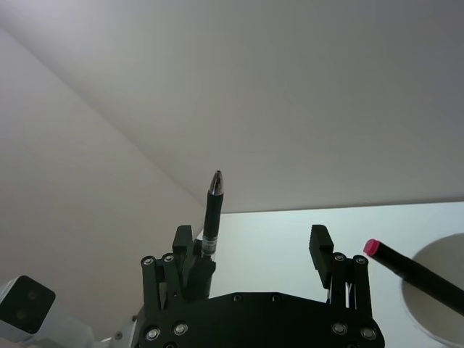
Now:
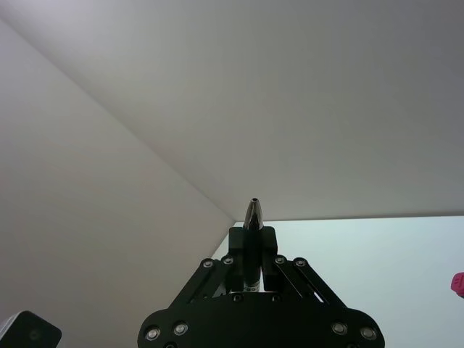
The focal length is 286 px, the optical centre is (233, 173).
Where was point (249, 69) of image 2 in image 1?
[223, 72]
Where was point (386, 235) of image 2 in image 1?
[342, 221]
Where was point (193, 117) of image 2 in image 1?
[172, 112]
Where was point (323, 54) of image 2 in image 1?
[285, 63]
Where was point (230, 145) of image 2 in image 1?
[207, 139]
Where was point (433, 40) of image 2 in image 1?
[368, 58]
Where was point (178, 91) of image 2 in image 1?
[159, 88]
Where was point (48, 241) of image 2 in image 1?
[27, 229]
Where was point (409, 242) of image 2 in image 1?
[359, 226]
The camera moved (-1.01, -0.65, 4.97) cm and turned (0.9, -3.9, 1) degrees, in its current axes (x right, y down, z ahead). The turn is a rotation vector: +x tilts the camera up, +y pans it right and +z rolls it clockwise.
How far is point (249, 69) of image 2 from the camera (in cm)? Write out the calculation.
Same point in image 1: (223, 72)
Lens distortion: small
Corrected for the turn = (223, 72) rotated by (-0.9, 3.9, -1) degrees = (241, 77)
Parallax in x = 241 - 249 = -8 px, too small to triangulate
Depth ≈ 38.8 cm
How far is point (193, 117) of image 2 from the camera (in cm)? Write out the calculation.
Same point in image 1: (172, 112)
Lens distortion: small
Corrected for the turn = (172, 112) rotated by (-0.9, 3.9, -1) degrees = (191, 118)
Parallax in x = 191 - 193 = -2 px, too small to triangulate
Depth ≈ 58.9 cm
